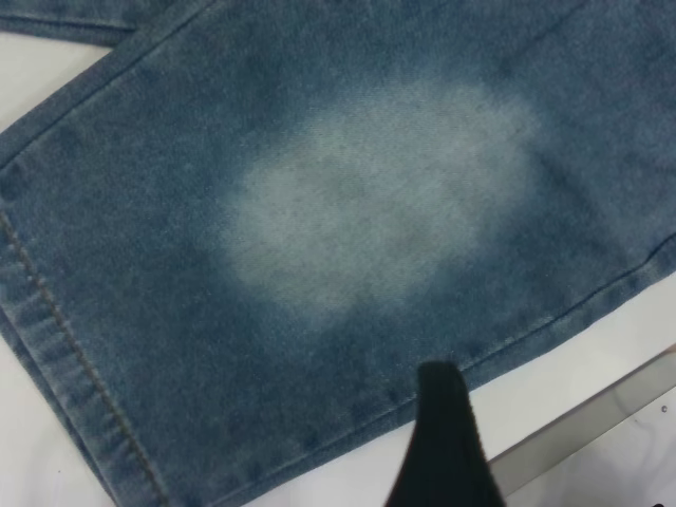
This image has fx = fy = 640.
**Quick one: depth of point (442,319) in m? A rough figure will do.**
0.26

**Please estimate how far point (442,319) lies from point (515,284). Answer in m. A rough figure will do.**
0.03

**quick q: point (402,406) under 0.1 meters from the cam?**
No

**Give me the range from the camera to point (549,257). Answer in m. A rough figure will do.**
0.27

**Can you tell how far point (203,467) is from the camera in m? A rough figure will do.**
0.24

**How far is point (402,406) away from point (549,257) in m? A rough figure will do.**
0.09

**Could you estimate how far point (515,284) is from the camera in m? A rough figure will do.**
0.27

